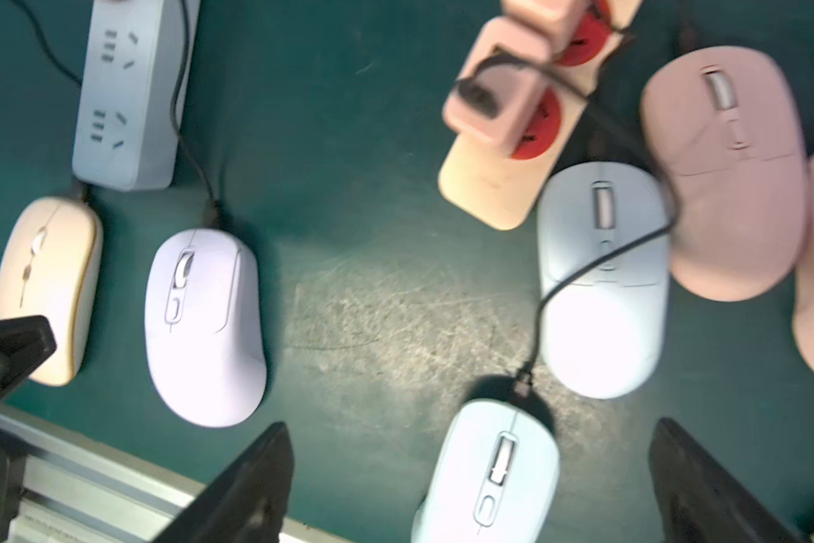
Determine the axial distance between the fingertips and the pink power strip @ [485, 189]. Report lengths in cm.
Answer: Roughly 12.4 centimeters.
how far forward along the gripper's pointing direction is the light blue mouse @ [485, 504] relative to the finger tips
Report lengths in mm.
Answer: 61 millimeters in the pointing direction.
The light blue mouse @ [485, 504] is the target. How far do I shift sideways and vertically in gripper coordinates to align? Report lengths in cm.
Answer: Move the gripper 0.6 centimeters to the right and 11.8 centimeters down.
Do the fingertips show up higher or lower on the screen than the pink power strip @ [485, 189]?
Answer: The fingertips are lower in the picture.
